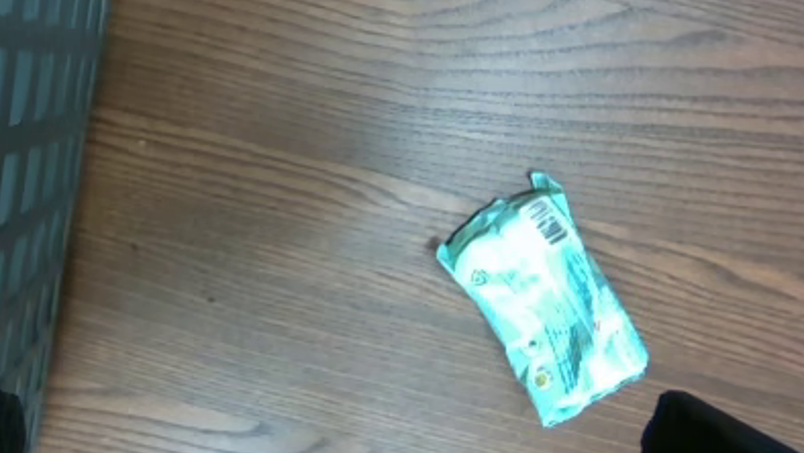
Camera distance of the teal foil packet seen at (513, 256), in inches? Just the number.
14.1
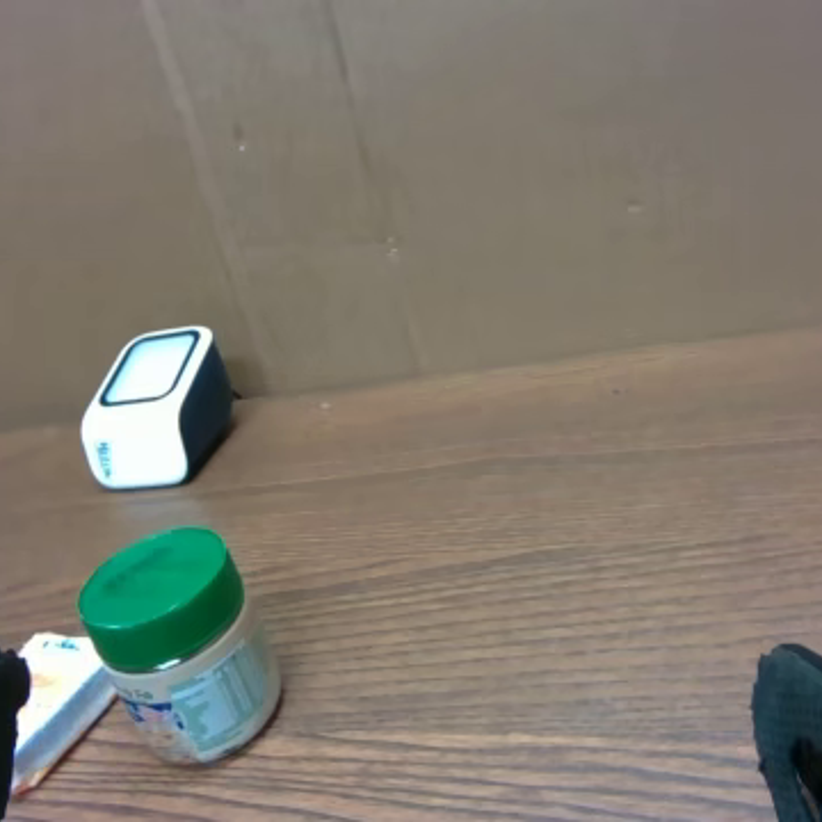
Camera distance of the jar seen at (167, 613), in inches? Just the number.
11.5
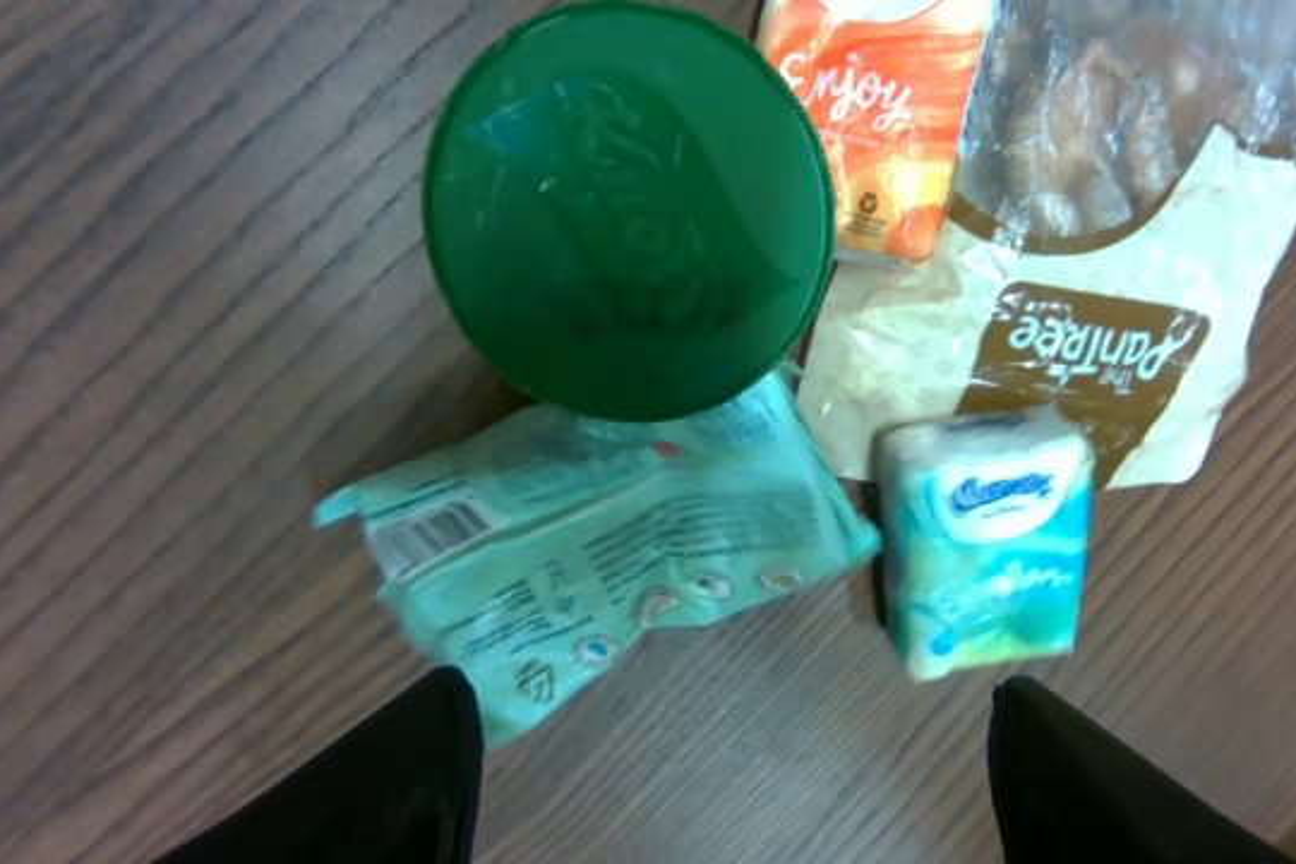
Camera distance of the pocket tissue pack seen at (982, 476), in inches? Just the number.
7.9
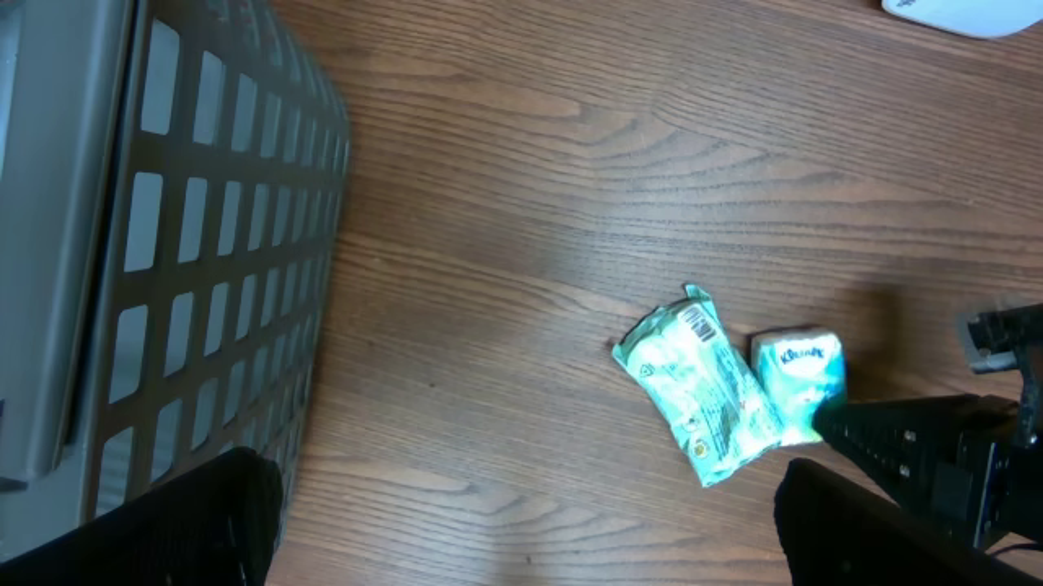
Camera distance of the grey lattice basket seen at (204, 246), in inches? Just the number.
6.6
